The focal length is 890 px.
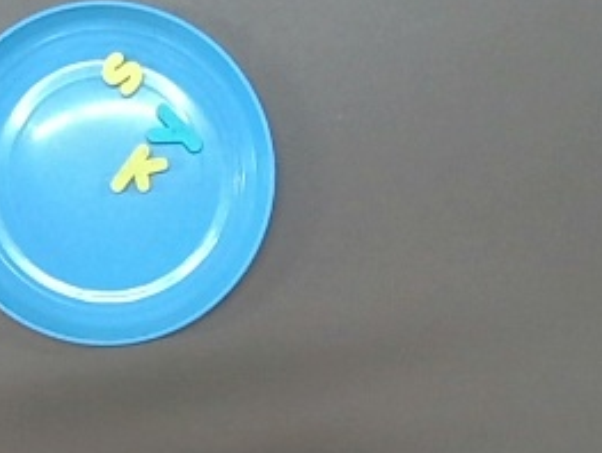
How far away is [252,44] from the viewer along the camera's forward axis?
537mm

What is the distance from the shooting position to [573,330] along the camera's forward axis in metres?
0.578

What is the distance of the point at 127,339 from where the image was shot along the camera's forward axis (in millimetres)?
516

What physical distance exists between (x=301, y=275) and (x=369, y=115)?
103 millimetres

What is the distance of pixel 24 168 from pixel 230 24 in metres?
0.147

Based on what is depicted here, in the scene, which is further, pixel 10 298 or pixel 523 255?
pixel 523 255

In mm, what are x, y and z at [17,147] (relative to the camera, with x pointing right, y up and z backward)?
(-167, 47, -511)

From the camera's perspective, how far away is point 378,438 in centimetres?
56.4

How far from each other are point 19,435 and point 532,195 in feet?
1.138

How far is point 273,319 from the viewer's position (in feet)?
1.800

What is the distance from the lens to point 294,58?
541 mm

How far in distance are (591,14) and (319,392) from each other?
0.273m

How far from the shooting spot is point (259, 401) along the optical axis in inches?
21.66

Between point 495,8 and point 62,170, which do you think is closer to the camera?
point 62,170

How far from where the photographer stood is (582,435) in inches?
22.99

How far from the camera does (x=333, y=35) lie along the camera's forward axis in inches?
21.42

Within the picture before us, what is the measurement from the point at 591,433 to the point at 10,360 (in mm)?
368

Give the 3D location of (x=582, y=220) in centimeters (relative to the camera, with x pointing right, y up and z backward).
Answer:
(16.7, 0.2, -57.5)

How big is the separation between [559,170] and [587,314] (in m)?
0.091

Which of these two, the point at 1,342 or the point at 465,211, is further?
the point at 465,211

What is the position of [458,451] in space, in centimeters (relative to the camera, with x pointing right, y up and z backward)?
(9.8, -14.3, -57.2)
